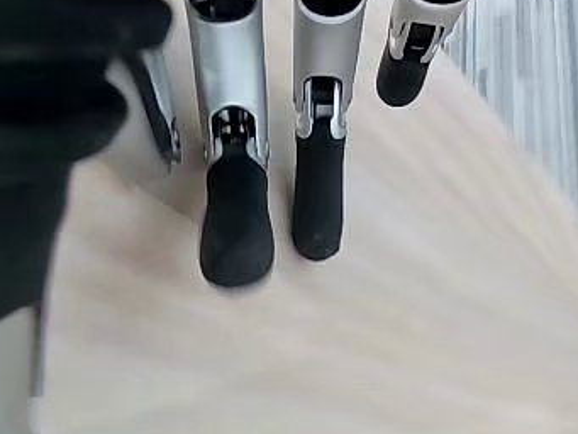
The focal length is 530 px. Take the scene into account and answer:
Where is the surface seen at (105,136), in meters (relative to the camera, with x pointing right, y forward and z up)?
(-0.017, 0.048, 0.008)

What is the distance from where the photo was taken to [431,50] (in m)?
0.134

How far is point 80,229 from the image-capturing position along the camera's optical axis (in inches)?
4.81

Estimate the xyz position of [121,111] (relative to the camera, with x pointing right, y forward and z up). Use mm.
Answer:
(-16, 50, 10)

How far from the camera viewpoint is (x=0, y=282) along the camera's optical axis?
0.155 ft

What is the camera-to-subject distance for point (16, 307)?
0.166 feet

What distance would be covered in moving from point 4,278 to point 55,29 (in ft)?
0.077

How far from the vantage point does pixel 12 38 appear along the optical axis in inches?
1.43

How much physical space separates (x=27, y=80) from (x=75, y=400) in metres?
0.093

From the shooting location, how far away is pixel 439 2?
11.3 centimetres

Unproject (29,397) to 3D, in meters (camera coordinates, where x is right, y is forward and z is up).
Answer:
(-0.032, 0.062, -0.022)

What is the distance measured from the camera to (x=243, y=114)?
128 millimetres

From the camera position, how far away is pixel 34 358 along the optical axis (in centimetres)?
6.1

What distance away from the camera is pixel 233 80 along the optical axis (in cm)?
12.4
